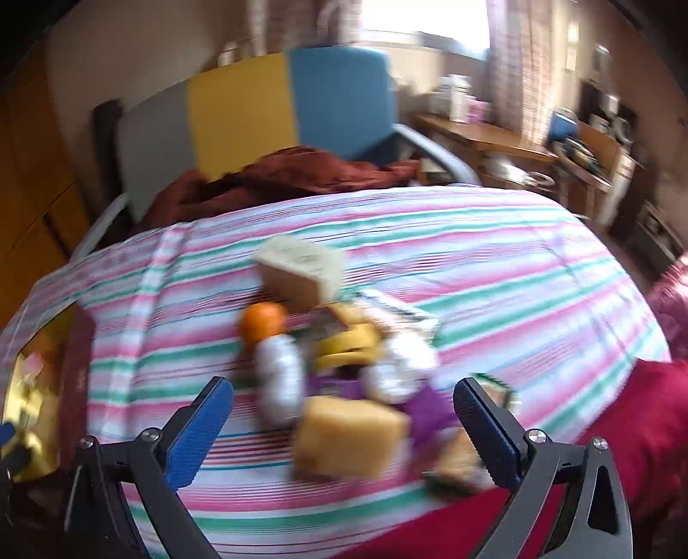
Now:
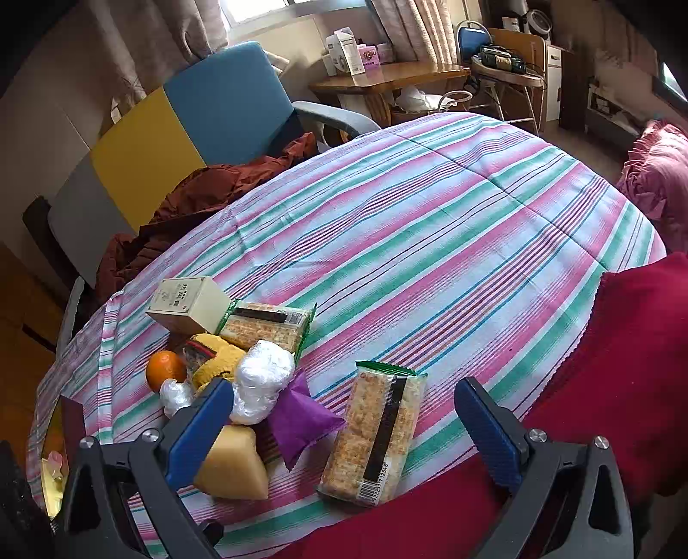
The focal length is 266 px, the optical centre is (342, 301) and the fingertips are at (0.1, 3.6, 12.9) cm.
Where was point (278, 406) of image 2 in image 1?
[419, 392]
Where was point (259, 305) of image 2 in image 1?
[387, 298]
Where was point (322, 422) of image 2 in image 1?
[449, 413]
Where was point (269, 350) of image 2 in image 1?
[417, 342]
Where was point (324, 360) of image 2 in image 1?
[446, 363]
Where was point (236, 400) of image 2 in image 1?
[380, 378]
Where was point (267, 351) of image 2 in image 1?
[418, 341]
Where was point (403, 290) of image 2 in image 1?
[505, 329]
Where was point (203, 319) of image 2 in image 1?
[328, 290]
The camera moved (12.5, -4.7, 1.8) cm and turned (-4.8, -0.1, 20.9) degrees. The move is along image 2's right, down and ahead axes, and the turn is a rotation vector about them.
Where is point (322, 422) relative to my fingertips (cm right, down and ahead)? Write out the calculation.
In image 1: (449, 413)
Lens distortion: too large to triangulate
Depth ≈ 16.9 cm
Right of the camera ≈ -1.4 cm
Down from the camera ≈ 8.3 cm
Offset = (right, down, depth) - fingertips = (-1.4, 8.3, 16.9) - (0.1, 3.6, 12.9) = (-1.5, 4.7, 4.0) cm
Between the fingers? no
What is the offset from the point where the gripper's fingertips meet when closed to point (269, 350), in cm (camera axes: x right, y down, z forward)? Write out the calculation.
In image 1: (417, 342)
Lens distortion: small
With the camera's turn undone = (417, 342) rotated by (4.8, 0.1, -20.9) degrees = (423, 291)
Disparity in x = 423 - 269 = 154 px
Pixels from centre = 423 - 342 = 81 px
Depth = (focal length * move right - pixels from centre * move ahead) / disparity = (266 * 12.5 - 81 * 1.8) / 154 = (3325 - 145.8) / 154 = 3179.2 / 154 = 20.6 cm
Right of the camera ≈ -5.9 cm
Down from the camera ≈ 4.0 cm
Offset = (right, down, depth) - fingertips = (-5.9, 4.0, 20.6) - (0.1, 3.6, 12.9) = (-6.0, 0.4, 7.7) cm
Between the fingers? no
